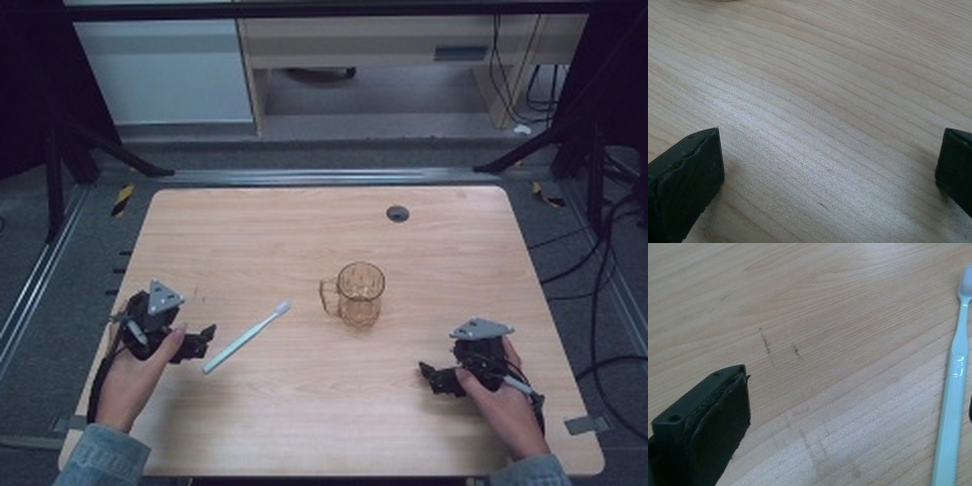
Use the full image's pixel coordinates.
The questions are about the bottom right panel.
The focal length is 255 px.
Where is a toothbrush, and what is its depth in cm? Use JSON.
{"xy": [954, 396], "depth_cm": 16.6}
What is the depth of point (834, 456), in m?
0.163
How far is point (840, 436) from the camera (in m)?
0.169
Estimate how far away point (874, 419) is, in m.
0.171
